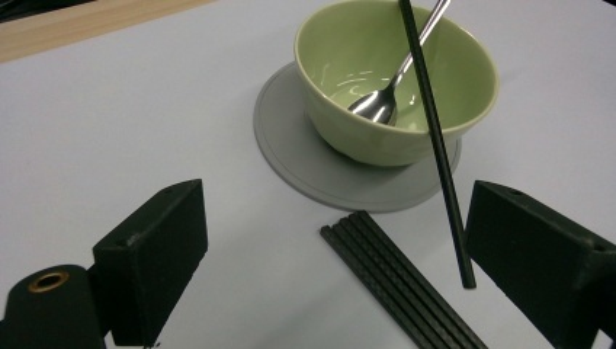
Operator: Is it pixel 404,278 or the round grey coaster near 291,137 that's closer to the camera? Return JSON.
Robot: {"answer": "pixel 404,278"}
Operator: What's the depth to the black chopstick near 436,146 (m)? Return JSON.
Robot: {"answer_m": 0.149}
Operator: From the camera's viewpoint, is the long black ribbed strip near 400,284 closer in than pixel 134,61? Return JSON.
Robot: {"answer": true}
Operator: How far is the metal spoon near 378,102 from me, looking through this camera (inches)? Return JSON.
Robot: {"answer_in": 8.3}
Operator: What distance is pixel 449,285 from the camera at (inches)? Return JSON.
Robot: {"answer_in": 7.2}
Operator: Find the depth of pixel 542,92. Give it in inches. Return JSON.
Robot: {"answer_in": 11.3}
